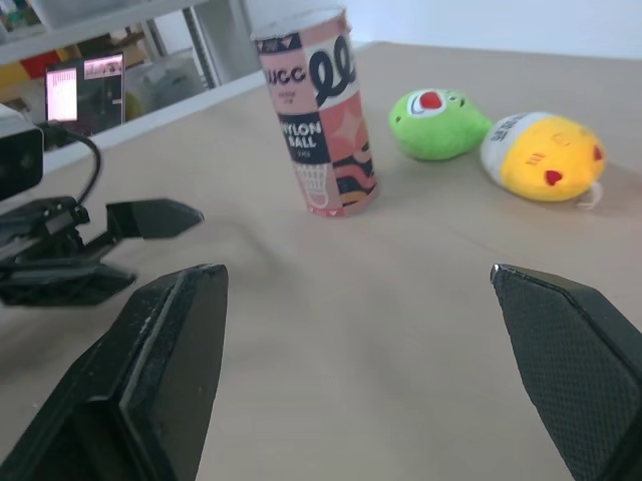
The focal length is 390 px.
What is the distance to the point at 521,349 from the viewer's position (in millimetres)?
88

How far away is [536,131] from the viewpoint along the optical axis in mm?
274

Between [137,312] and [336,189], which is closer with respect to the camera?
[137,312]

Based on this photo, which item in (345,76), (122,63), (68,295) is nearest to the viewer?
(68,295)

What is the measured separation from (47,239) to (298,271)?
0.522ft

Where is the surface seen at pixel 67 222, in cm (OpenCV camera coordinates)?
(-16.2, -1.2, 24.7)

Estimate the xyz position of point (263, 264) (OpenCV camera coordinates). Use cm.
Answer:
(-4.6, 1.8, 30.5)

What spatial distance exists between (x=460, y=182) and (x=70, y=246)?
0.293m

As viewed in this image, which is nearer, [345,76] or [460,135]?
[345,76]

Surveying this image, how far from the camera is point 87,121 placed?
85.8cm

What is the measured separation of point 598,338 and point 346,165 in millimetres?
251

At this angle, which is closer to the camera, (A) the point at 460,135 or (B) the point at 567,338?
(B) the point at 567,338

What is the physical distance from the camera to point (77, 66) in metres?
0.883

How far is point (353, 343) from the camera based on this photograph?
0.227 m

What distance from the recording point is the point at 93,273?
0.192m

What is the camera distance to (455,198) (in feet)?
1.027

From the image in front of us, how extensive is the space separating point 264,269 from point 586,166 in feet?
0.763

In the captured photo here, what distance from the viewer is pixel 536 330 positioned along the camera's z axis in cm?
8.1

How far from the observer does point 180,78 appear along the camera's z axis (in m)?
1.117

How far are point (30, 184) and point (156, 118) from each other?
0.523 meters

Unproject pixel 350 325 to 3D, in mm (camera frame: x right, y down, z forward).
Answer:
(17, 51, 238)

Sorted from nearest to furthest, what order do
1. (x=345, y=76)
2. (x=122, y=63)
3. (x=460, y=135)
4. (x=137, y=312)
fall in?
(x=137, y=312), (x=345, y=76), (x=460, y=135), (x=122, y=63)
